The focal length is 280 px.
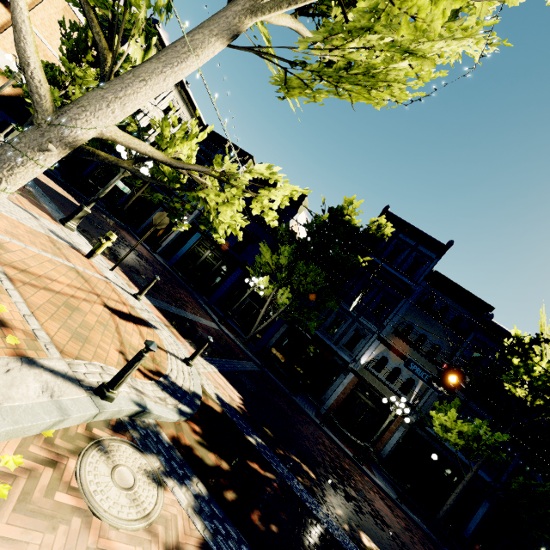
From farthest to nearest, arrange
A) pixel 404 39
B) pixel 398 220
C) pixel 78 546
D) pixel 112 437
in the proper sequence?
pixel 398 220
pixel 112 437
pixel 404 39
pixel 78 546

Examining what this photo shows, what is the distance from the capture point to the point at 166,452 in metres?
3.73

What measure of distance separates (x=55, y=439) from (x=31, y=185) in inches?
425

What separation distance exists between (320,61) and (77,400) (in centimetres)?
524

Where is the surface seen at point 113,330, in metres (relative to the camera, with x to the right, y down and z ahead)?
(-3.12, 1.07, 5.29)

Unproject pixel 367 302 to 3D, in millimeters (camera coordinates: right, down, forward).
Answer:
(6525, 1973, 19422)

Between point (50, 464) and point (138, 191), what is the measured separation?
2184cm

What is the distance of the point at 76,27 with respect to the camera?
13508mm

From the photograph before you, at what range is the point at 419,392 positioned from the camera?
17.1m

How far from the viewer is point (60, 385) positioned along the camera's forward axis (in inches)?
123

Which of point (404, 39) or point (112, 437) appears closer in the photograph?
point (404, 39)

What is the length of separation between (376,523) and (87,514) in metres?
8.78

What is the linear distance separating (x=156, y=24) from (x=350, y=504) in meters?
31.8

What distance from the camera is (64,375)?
10.7ft

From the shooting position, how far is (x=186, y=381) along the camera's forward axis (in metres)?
6.07

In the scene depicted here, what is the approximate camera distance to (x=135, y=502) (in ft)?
9.09

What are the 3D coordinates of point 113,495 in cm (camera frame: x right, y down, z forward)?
(-156, 213, 266)

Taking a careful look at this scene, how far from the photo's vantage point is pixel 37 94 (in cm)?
217

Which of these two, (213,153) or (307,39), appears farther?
(213,153)

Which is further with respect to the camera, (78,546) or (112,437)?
(112,437)

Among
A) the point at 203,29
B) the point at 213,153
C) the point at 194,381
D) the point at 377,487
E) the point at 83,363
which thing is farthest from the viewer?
the point at 213,153

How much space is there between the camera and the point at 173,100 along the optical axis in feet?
88.7

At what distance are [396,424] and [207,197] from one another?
716 inches
